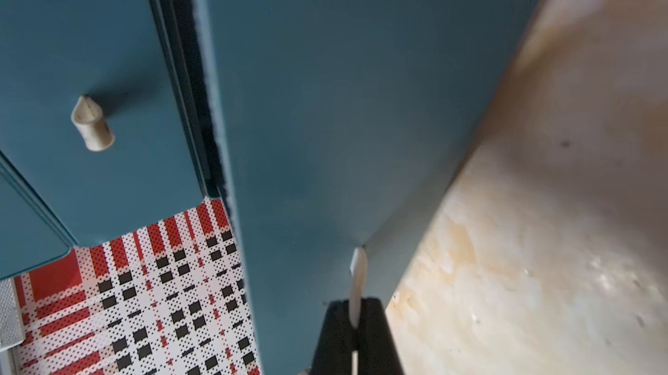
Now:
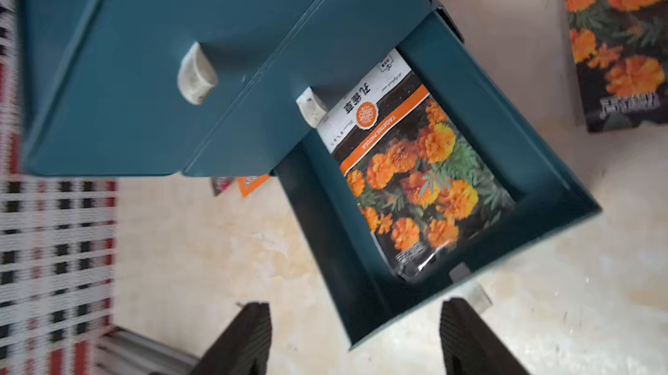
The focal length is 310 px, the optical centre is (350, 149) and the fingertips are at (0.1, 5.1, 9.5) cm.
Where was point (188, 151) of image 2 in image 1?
[49, 231]
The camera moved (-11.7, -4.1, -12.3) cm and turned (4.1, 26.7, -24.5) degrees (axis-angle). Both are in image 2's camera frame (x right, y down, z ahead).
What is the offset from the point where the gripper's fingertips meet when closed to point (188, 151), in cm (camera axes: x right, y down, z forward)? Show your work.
In image 1: (49, 231)
Lens distortion: small
Without the rotation = (49, 231) rotated by (-4.1, -26.7, 24.5) degrees = (-588, 14)
Shift in x = -588 - 188 = -776 px
Pixels from centre = -588 - 350 = -938 px
Depth = (focal length * move right - pixels from centre * move ahead) / shift = (310 * (-11.7) - (-938) * (-12.3)) / (-776) = (-3627 - 11537.4) / (-776) = -15164.4 / (-776) = 19.5 cm
Right of the camera = (x - centre x) * depth / focal length = (188 - 350) * 19.5 / 310 = -10.2 cm
Down from the camera = (y - centre y) * depth / focal length = (151 - 149) * 19.5 / 310 = 0.1 cm
Offset = (right, down, depth) - fingertips = (-10.2, 0.1, 19.5) - (0.1, 5.1, 9.5) = (-10.3, -5.0, 10.0) cm
If I closed now, would that point be between the fingertips? no
